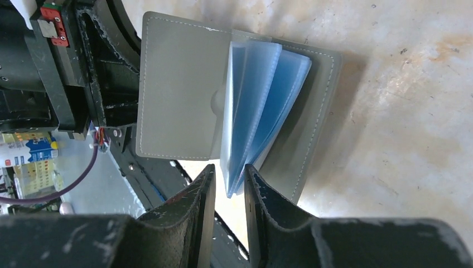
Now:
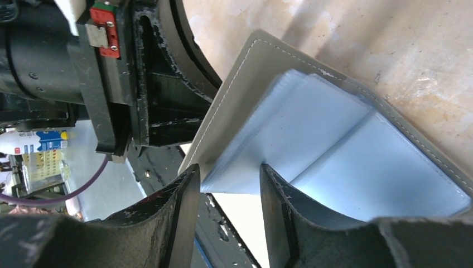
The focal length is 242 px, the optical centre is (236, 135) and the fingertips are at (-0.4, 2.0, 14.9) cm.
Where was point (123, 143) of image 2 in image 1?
[82, 122]
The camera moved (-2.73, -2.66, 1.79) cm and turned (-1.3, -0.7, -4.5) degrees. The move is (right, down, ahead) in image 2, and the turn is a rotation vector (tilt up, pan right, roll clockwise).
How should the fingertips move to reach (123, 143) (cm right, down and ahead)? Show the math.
In image 1: (82, 122)
Lens distortion: small
With the camera's turn undone = (82, 122) rotated by (1.3, 0.7, 4.5) degrees = (88, 105)
Disparity in y = 105 - 143 = -38 px
Pixels from centre = 105 - 135 = -30 px
Depth = (focal length × move down - pixels from centre × move ahead) / disparity = (242 × (-2.66) - (-30) × 1.79) / (-38) = (-643.72 - (-53.7)) / (-38) = -590.02 / (-38) = 15.5 cm
Right of the camera = (x - centre x) × depth / focal length = (123 - 236) × 15.5 / 242 = -7.2 cm
Down from the camera = (y - centre y) × depth / focal length = (143 - 135) × 15.5 / 242 = 0.5 cm
Offset = (right, down, depth) - fingertips = (-7.2, 0.5, 15.5) - (-0.4, 2.0, 14.9) = (-6.8, -1.5, 0.6) cm
Would the fingertips close on that exact spot? no
